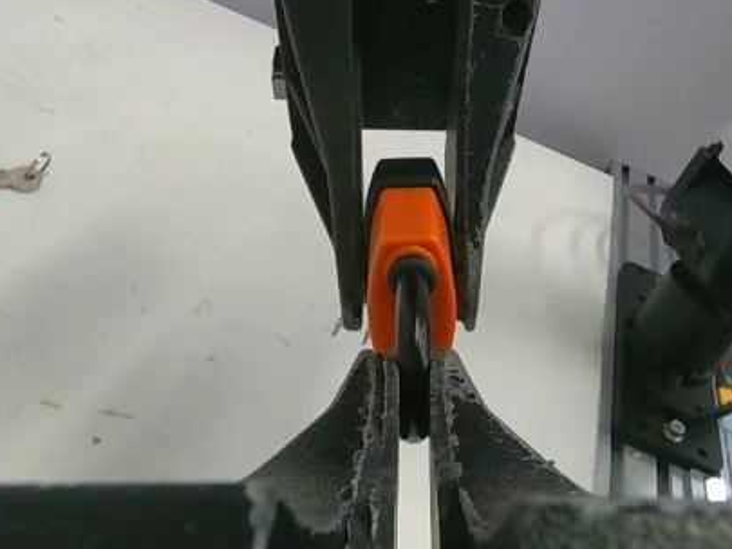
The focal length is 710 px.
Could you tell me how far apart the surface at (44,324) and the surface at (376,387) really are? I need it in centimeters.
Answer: about 28.4 cm
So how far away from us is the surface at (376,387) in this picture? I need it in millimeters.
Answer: about 122 mm
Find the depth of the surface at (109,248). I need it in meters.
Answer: about 0.413 m
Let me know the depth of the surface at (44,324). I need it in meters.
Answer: about 0.358 m
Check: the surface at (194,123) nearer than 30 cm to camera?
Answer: no
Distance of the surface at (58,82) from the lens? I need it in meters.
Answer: about 0.532 m
